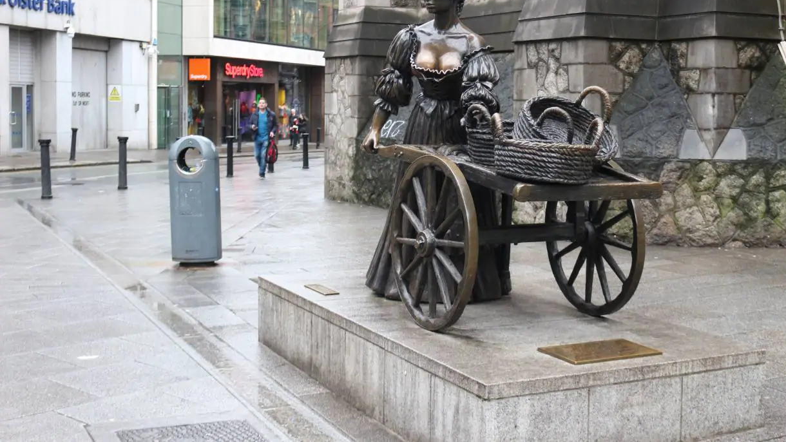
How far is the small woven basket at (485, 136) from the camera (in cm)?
514.8
